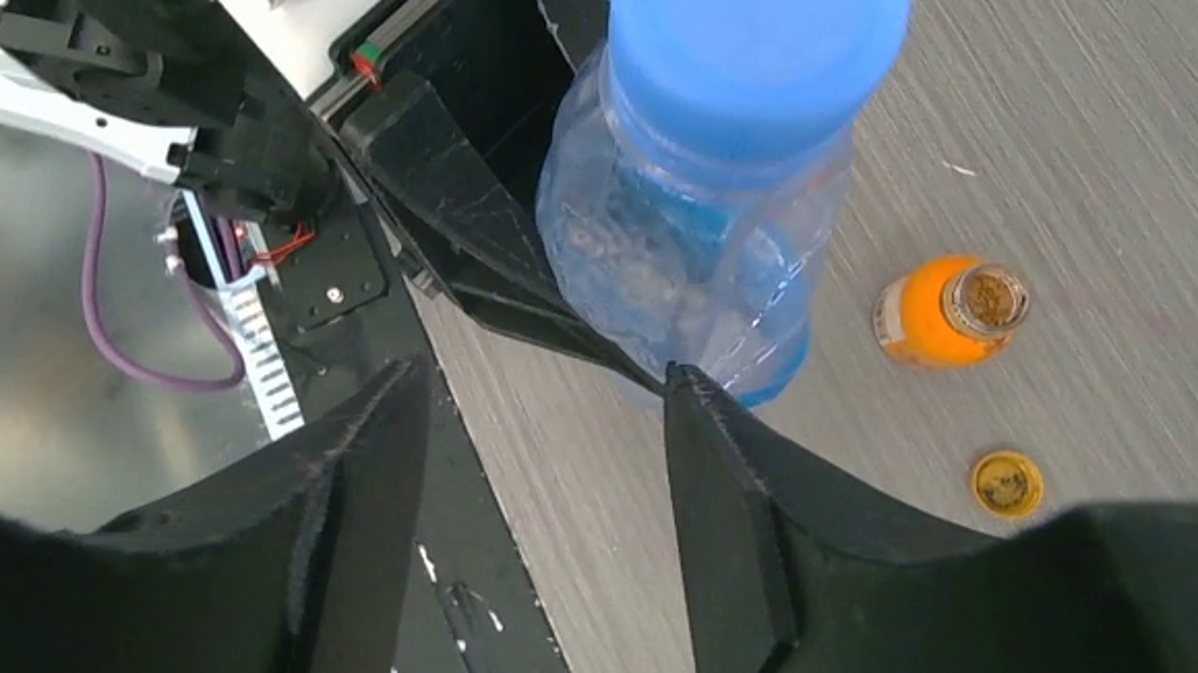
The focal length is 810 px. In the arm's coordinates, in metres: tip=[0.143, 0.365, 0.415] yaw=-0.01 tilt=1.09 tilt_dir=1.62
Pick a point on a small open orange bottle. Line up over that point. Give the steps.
Small open orange bottle: pixel (948, 309)
Going straight down, the gripper lands at: (619, 429)
Offset right in the picture: about 0.180 m
Offset up in the picture: about 0.061 m
Picture right, in the arm's axes = (cos(yaw), sin(yaw)) = (cos(-0.01), sin(-0.01)) = (1.000, -0.010)
Picture up, in the arm's axes = (-sin(yaw), cos(yaw)) = (0.010, 1.000)
Move = offset right * picture right + offset up * picture up = 0.180 * (1.000, -0.010) + 0.061 * (0.010, 1.000) = (0.181, 0.059) m
New position = tip + move = (0.143, 0.365) + (0.181, 0.059) = (0.324, 0.424) m
Length of the move = sqrt(0.181^2 + 0.059^2) = 0.190 m
Lined up before the move (within 0.02 m)? 0.190 >= 0.02, so no
